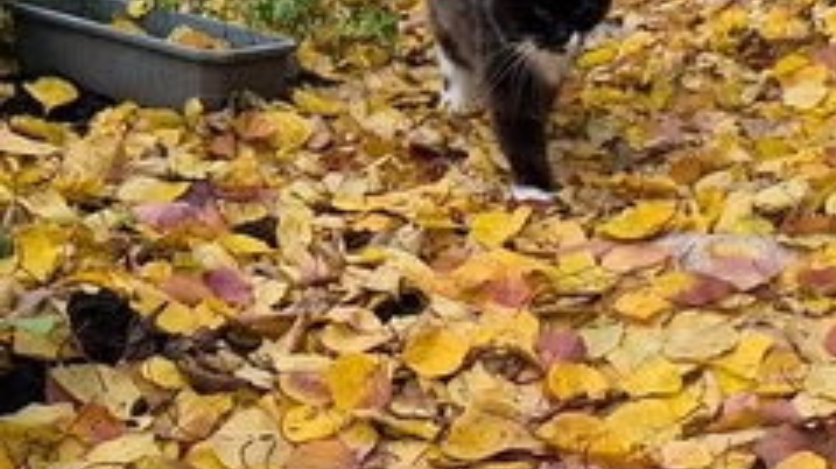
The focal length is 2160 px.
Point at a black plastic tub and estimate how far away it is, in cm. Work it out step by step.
Pixel: (145, 54)
Edge pixels: (15, 33), (292, 75)
Size in pixels = √((292 - 15)² + (75 - 33)²) = 280 px
Real size ≈ 35.5 cm
Distance = focal length · real size / size in pixels = 2160 · 35.5 / 280 = 273.9 cm
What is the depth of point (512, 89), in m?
2.561
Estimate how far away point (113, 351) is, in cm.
208.6
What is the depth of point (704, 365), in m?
2.083
